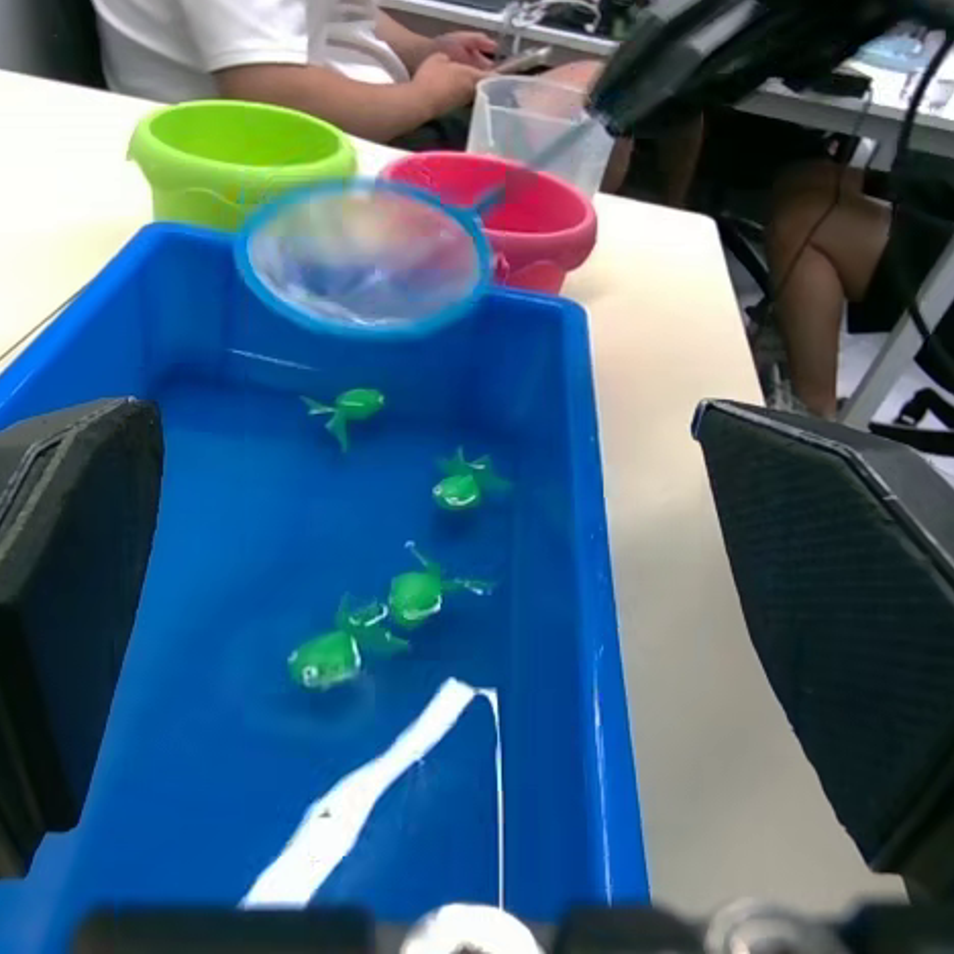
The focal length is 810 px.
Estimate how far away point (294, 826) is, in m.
0.217
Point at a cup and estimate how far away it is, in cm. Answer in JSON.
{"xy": [274, 147], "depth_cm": 46.8}
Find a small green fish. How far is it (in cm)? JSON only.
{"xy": [355, 404], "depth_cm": 35.6}
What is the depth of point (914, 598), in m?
0.062
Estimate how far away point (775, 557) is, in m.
0.081
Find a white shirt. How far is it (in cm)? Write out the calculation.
Position in the image: (168, 27)
Endpoints: (100, 38), (378, 38)
Size in the image = 378 − 100 = 278 px
Real size ≈ 32.0 cm
Distance = focal length × real size ÷ size in the image = 810 × 32.0 ÷ 278 = 93.2 cm
